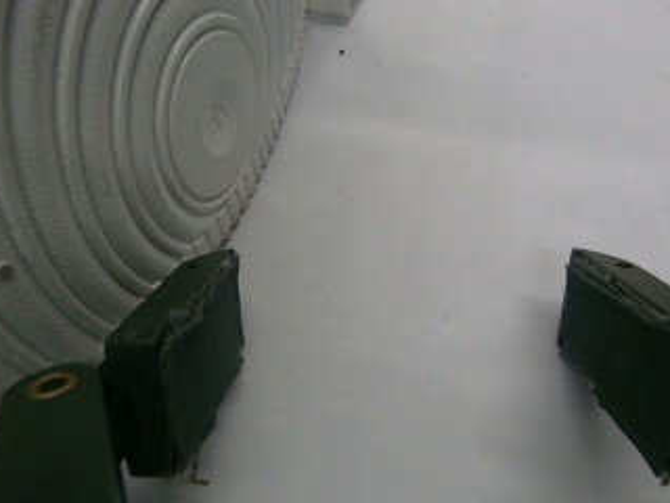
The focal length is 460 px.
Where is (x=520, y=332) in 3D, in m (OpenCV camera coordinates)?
(0.044, 0.019, 0.105)

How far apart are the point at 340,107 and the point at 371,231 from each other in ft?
0.152

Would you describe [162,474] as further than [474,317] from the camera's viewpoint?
No

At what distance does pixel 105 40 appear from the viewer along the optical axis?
7.3 centimetres

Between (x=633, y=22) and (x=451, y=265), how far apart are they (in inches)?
4.87

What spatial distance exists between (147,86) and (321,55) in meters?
0.087

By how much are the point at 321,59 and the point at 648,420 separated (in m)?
0.138

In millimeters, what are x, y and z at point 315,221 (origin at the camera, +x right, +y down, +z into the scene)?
(-5, -8, 124)

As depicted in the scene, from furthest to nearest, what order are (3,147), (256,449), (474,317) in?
(474,317) → (256,449) → (3,147)

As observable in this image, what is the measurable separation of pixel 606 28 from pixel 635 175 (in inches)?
2.63

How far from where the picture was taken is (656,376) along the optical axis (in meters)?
0.063

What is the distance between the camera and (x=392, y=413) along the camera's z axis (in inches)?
3.87

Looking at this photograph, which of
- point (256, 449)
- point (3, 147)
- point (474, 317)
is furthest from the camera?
point (474, 317)

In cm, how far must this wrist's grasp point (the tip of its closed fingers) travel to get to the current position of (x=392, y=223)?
1.8

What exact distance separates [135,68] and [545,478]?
10.9 centimetres

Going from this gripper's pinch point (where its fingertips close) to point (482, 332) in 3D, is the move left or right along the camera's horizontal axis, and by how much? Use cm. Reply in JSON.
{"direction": "right", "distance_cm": 1.9}

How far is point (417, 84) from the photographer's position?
5.79 inches

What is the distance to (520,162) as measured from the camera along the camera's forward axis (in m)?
0.129

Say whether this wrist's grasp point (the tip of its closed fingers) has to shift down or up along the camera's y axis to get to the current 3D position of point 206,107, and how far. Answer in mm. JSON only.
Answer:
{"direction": "up", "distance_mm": 37}

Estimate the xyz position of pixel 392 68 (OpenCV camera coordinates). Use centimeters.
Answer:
(1.9, -6.1, 15.1)

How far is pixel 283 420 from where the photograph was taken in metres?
0.087

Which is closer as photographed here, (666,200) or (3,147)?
(3,147)

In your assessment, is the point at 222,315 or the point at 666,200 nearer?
the point at 222,315

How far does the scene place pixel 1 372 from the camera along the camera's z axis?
0.212 ft

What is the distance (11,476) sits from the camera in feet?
0.156

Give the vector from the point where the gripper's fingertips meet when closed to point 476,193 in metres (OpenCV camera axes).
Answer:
(0.024, -0.022, 0.013)

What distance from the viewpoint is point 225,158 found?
0.110m
